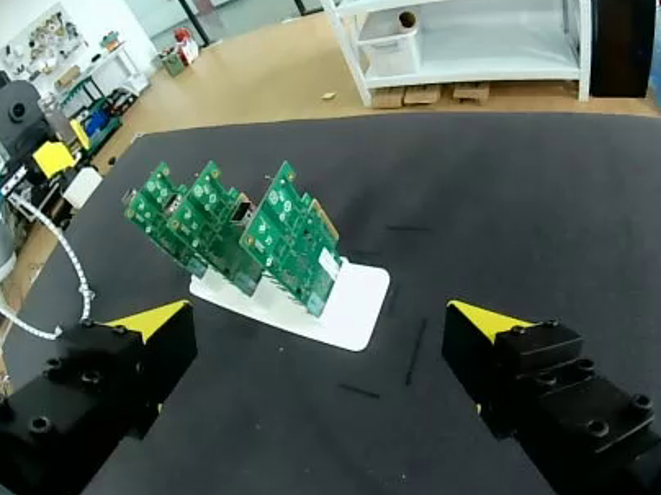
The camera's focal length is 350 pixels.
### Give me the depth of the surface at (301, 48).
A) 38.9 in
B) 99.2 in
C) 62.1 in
B

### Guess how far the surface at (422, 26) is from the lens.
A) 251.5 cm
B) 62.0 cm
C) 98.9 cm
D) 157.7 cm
D

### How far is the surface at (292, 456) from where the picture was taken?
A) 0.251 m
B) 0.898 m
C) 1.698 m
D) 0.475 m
A

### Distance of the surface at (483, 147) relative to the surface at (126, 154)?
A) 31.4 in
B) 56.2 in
A

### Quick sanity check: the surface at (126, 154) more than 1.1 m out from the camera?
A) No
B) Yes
A

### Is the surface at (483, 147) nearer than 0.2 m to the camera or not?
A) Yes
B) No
B

